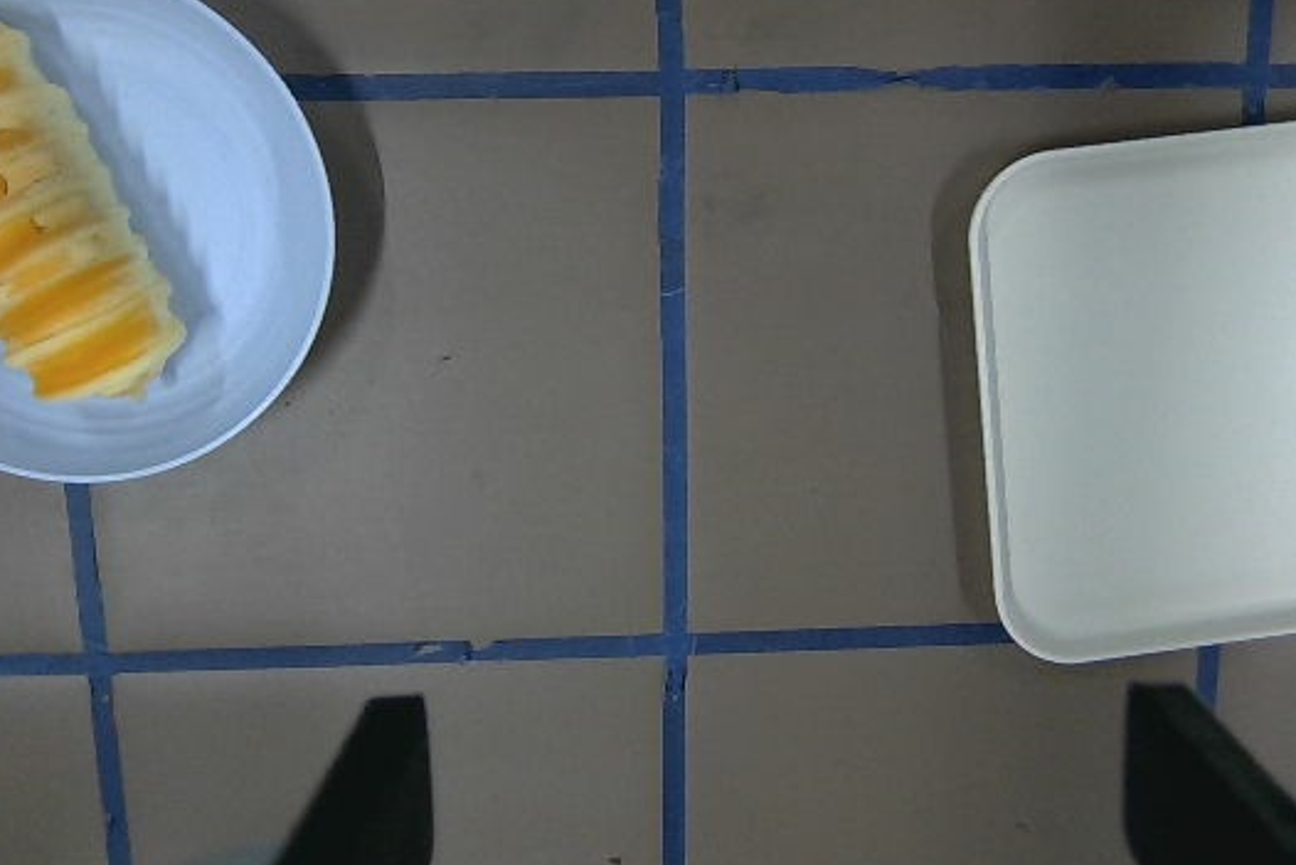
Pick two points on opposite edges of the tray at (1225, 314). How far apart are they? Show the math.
True size ≈ 22.4 cm
Opposite edges: (1213, 133), (1255, 637)
Apparent size = sqrt((1255 - 1213)^2 + (637 - 133)^2) = 506 px
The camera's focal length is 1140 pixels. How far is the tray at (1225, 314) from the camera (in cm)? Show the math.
Depth = focal length * true size / apparent size = 1140 * 22.4 / 506 = 50.5 cm
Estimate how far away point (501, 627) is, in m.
0.489
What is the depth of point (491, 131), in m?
0.452
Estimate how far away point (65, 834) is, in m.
0.495
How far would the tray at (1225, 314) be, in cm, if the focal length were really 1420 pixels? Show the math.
Depth = focal length * true size / apparent size = 1420 * 22.4 / 506 = 62.9 cm
